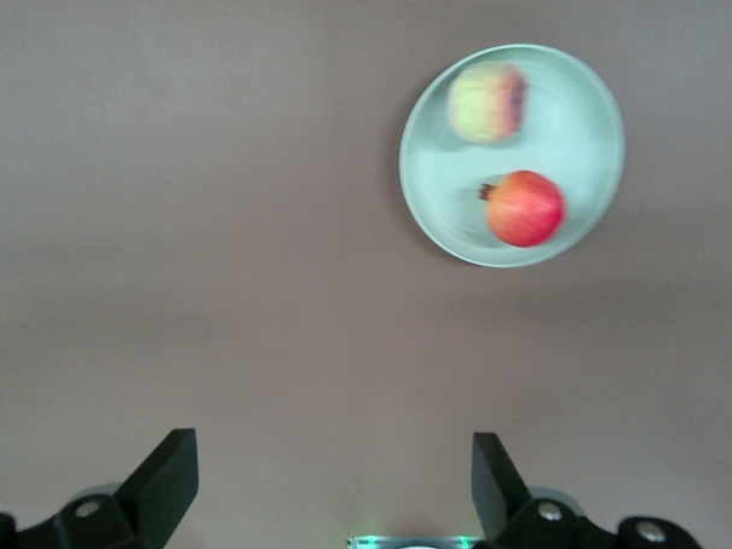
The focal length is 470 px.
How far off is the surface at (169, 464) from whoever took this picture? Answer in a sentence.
The z-distance from the camera to the surface at (169, 464) is 130 mm.
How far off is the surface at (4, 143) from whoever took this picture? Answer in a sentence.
The z-distance from the camera to the surface at (4, 143) is 525 mm.
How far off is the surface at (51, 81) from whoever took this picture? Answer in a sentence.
The z-distance from the camera to the surface at (51, 81) is 503 mm.
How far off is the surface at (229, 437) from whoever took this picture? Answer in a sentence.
The z-distance from the camera to the surface at (229, 437) is 626 mm.
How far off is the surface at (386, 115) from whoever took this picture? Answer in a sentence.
The z-distance from the camera to the surface at (386, 115) is 496 mm.
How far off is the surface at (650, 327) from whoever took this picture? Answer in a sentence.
The z-distance from the camera to the surface at (650, 327) is 548 mm.
